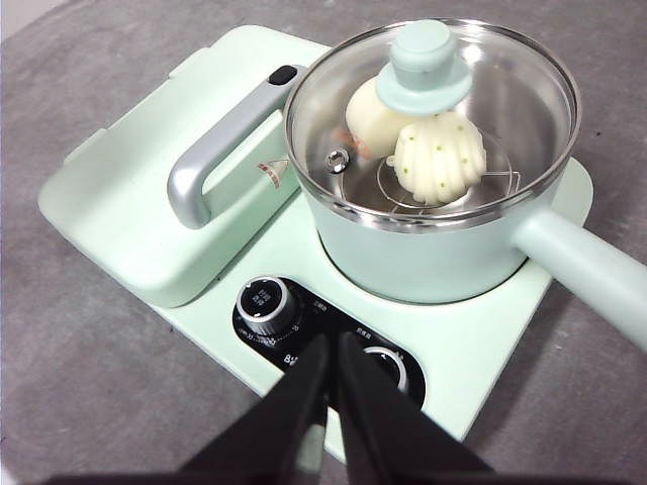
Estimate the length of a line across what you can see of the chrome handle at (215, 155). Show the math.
Real size ≈ 11.4 cm
Edges: (177, 215), (267, 77)
Size in pixels = sqrt((267 - 177)^2 + (215 - 77)^2) = 165 px
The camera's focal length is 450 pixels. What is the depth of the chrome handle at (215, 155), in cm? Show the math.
Distance from the camera = focal length * real size / size in pixels = 450 * 11.4 / 165 = 31.1 cm
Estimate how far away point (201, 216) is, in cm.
29.7
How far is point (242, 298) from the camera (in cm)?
28.3
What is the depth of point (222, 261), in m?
0.314
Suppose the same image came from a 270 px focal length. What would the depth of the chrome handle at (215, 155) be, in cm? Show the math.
Distance from the camera = focal length * real size / size in pixels = 270 * 11.4 / 165 = 18.7 cm
